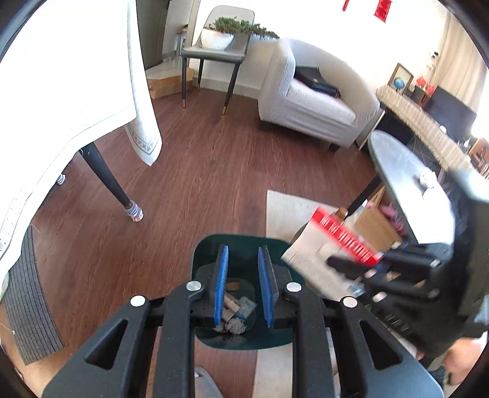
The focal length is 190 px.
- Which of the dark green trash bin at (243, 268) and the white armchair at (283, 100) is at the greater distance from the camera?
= white armchair
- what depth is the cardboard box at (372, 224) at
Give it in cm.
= 33.2
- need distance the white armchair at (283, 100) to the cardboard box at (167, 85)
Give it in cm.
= 92.4
